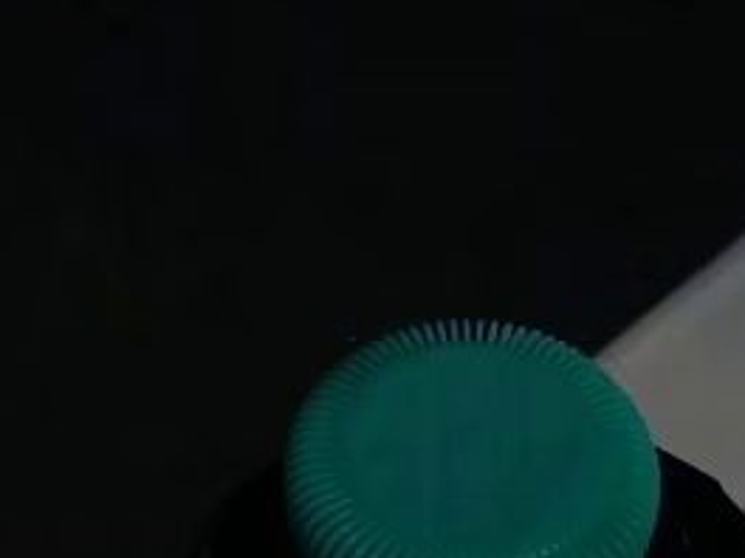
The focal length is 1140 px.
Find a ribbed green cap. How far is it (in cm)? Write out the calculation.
Pixel: (472, 472)
Edges: (292, 514), (656, 514)
Size in the image = 656 - 292 = 364 px
Actual size ~ 2.7 cm
Depth = focal length * actual size / size in the image = 1140 * 2.7 / 364 = 8.5 cm
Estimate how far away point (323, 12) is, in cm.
54.2
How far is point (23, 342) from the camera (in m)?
0.556
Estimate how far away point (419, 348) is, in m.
0.095
